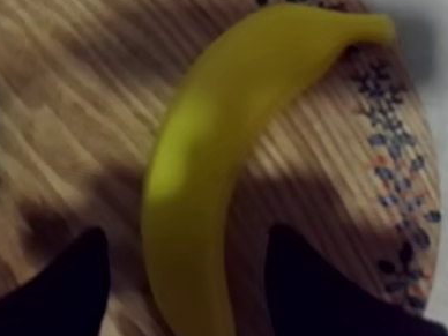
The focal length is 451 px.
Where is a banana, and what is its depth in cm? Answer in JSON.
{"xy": [233, 112], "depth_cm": 14.5}
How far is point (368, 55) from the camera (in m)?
0.162
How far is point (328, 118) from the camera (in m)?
0.168
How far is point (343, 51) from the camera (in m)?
0.164
